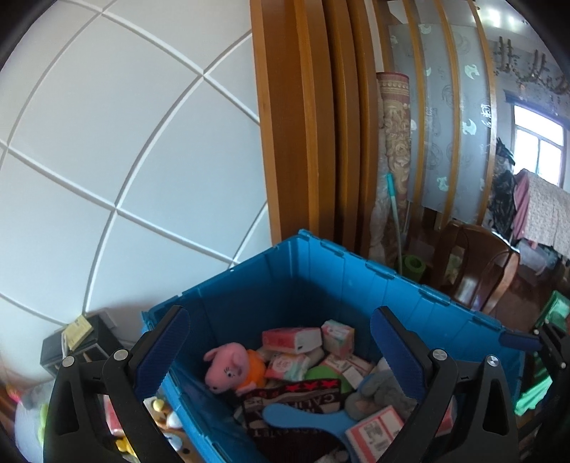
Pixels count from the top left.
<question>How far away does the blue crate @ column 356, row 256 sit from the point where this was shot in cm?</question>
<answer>around 42.2 centimeters</answer>
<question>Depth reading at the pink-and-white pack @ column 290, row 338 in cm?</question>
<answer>around 44.1 centimeters</answer>
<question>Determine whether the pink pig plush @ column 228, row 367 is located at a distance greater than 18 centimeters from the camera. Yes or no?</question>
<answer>yes</answer>
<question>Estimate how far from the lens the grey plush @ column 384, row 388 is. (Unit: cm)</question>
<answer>around 30.4 centimeters</answer>
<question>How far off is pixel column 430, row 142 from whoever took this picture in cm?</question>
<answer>around 94.1 centimeters</answer>
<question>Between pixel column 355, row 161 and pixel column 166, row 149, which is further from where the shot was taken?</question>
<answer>pixel column 355, row 161</answer>
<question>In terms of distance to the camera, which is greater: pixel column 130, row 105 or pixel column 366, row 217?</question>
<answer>pixel column 366, row 217</answer>
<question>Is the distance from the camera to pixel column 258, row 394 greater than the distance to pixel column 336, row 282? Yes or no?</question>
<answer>no</answer>
